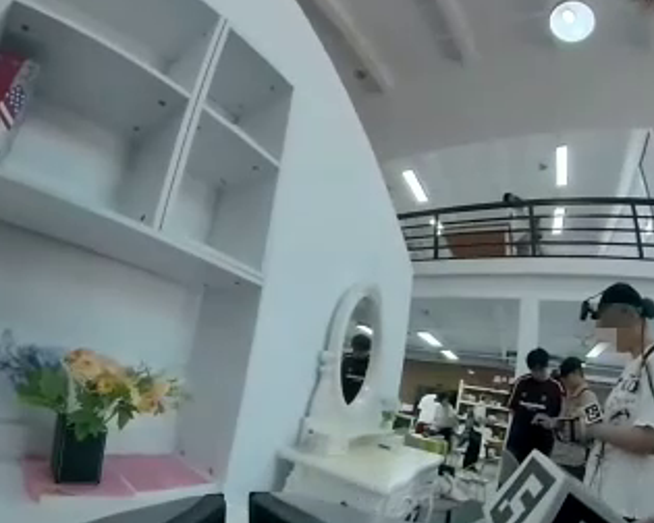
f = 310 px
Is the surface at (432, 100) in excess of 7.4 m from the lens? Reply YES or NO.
NO

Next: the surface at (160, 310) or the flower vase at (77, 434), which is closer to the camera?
The flower vase at (77, 434) is closest.

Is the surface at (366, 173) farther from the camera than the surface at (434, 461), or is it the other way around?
The surface at (366, 173) is the more distant one.

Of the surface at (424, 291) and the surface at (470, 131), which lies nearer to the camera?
Should be the surface at (424, 291).

